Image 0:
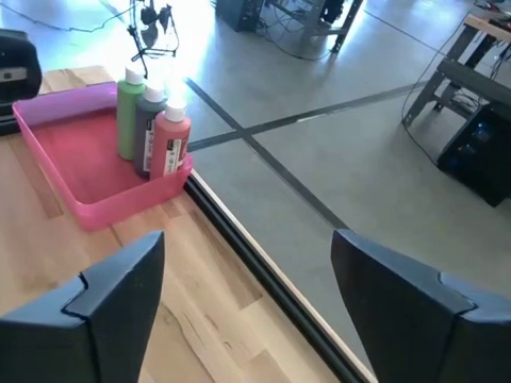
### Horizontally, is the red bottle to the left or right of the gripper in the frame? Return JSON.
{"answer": "left"}

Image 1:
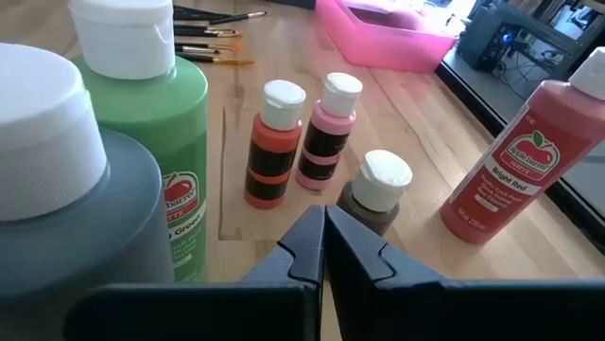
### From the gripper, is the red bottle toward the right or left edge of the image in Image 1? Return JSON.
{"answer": "right"}

